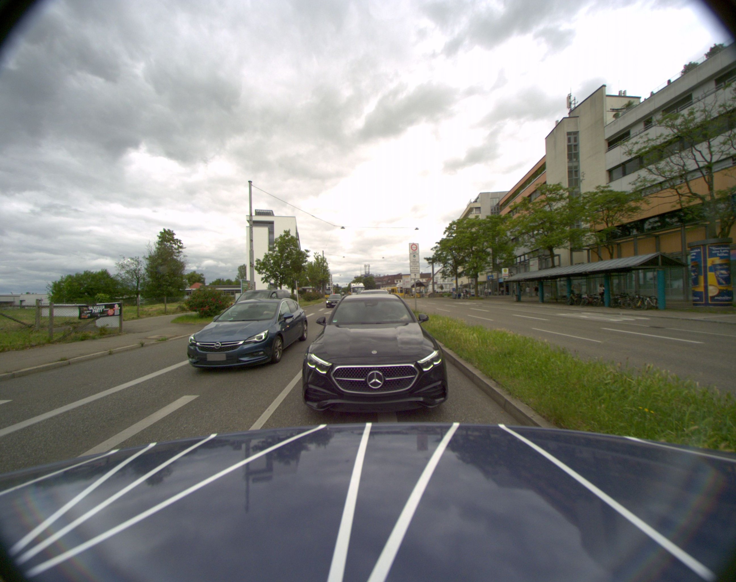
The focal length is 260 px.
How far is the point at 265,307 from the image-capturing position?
6784 millimetres

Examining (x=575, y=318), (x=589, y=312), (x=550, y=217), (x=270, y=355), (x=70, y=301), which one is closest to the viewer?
(x=270, y=355)

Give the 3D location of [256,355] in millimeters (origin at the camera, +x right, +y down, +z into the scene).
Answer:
(-2232, 1215, 5098)

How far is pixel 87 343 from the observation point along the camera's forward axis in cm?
885

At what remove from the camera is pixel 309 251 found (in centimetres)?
3010

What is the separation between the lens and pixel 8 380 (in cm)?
528

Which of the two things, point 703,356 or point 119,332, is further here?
point 119,332

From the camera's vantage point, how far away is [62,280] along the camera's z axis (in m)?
36.2

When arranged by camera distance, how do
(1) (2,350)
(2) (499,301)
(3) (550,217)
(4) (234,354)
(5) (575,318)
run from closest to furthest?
(4) (234,354) < (1) (2,350) < (5) (575,318) < (3) (550,217) < (2) (499,301)

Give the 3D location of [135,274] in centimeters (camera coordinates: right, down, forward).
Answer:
(-3997, -330, 4417)

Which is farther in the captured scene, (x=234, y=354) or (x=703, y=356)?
(x=703, y=356)

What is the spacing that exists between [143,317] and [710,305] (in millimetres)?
34796

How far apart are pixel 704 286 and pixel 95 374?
2730cm

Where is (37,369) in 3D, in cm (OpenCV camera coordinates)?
(-776, 176, 604)

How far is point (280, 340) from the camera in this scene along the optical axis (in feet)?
20.3

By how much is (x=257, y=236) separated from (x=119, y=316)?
228 ft

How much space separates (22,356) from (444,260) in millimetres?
41829

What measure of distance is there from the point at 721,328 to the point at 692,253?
7.24 meters

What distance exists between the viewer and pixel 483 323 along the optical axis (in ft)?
43.3

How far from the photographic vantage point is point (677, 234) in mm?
23082

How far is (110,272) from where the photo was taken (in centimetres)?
4139

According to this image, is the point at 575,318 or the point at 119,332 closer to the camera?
the point at 119,332

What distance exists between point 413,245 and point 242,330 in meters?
10.9
